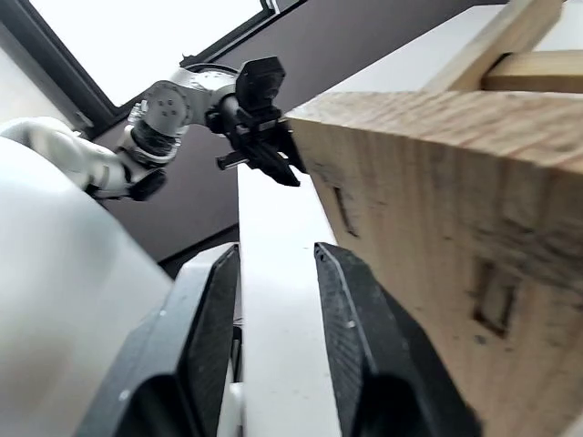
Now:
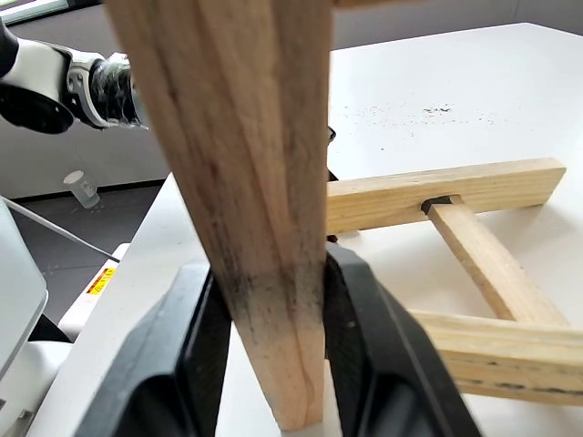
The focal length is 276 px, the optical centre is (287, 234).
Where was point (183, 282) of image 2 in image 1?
on the gripper
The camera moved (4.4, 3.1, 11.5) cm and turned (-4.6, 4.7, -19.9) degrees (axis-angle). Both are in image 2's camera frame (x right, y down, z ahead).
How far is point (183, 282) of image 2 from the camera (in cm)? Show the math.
Match in image 1: it moves with the camera, so can't triangulate
Depth by eye ~ 7.5 cm
